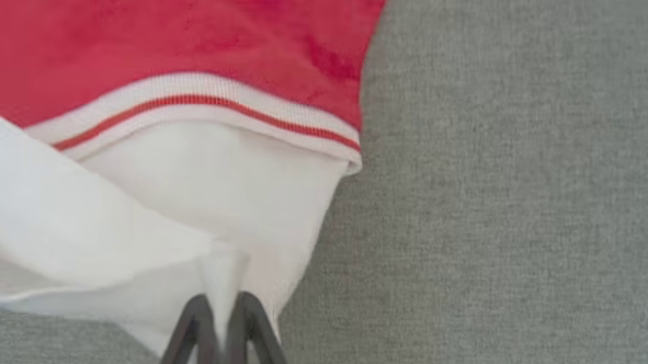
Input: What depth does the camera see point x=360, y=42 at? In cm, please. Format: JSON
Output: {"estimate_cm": 19.3}
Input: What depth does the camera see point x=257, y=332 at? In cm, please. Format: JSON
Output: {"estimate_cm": 8.8}
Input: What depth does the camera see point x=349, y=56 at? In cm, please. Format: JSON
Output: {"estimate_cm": 19.1}
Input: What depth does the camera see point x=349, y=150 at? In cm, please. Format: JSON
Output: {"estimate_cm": 18.3}
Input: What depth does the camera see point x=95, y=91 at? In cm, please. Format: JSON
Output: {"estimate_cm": 17.5}
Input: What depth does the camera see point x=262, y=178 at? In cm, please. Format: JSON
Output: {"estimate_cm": 16.8}
